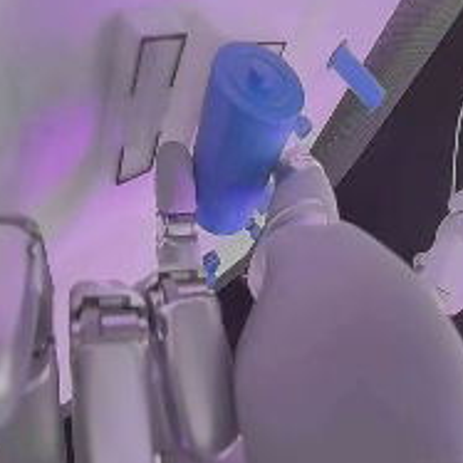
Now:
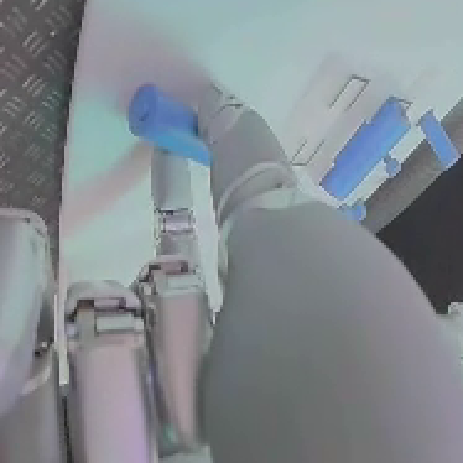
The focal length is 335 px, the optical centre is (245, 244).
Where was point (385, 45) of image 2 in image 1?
out of view
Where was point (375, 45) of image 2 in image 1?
out of view
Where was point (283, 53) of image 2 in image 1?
[21, 55]
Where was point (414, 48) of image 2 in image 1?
out of view
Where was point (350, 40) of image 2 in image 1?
out of view
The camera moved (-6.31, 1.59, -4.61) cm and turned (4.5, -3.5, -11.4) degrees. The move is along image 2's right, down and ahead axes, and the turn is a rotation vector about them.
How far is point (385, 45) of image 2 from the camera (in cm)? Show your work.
In image 1: out of view, so can't triangulate
Estimated depth ≈ 15.8 cm
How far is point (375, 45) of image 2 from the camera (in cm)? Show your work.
In image 1: out of view, so can't triangulate
Estimated depth ≈ 15.3 cm
